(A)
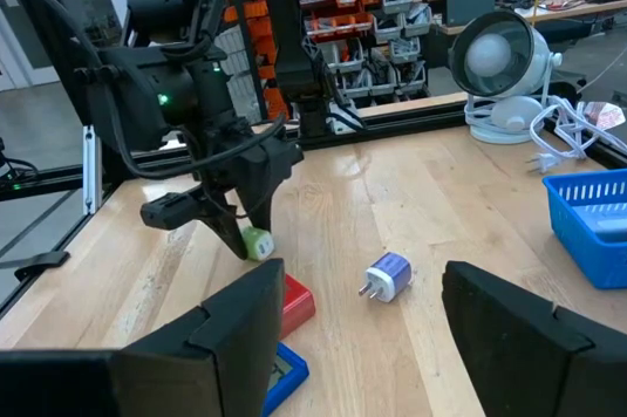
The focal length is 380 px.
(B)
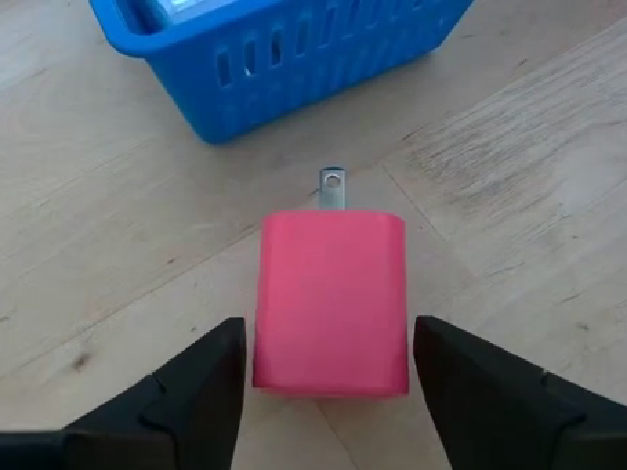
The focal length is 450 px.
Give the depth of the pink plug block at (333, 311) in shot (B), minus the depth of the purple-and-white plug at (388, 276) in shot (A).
-0.240 m
